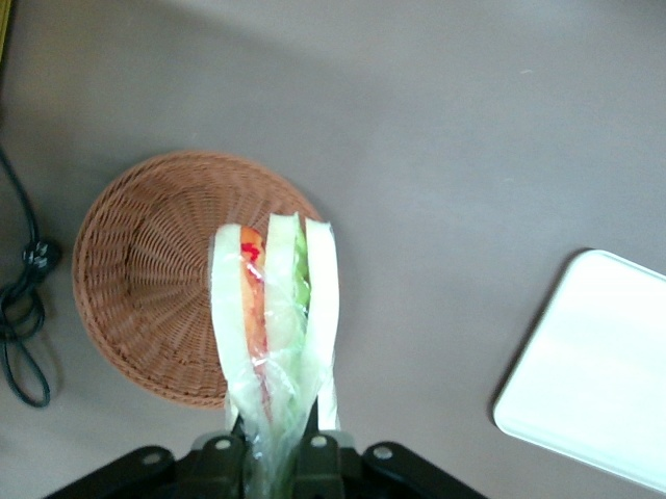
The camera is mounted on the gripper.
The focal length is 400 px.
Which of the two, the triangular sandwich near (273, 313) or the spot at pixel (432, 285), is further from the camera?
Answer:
the spot at pixel (432, 285)
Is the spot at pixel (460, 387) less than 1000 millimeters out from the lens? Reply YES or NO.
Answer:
YES
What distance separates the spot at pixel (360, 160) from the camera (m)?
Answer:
0.473 meters
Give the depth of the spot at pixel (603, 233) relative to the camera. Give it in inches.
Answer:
19.3 inches
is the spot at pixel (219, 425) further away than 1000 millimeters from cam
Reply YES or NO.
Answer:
NO
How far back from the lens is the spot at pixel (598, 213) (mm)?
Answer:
485 millimeters
